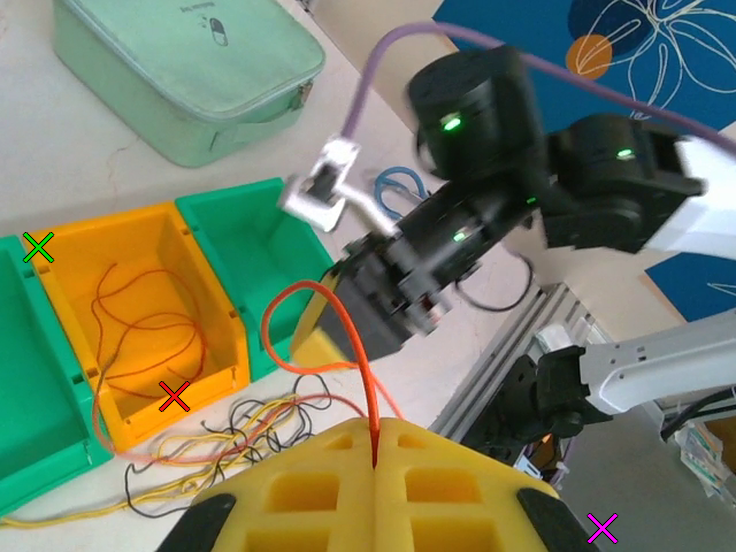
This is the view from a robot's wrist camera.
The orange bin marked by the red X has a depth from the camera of 37.1 centimeters.
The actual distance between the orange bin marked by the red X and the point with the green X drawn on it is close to 15.4 centimeters.
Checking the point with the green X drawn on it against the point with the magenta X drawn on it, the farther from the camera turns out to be the point with the magenta X drawn on it.
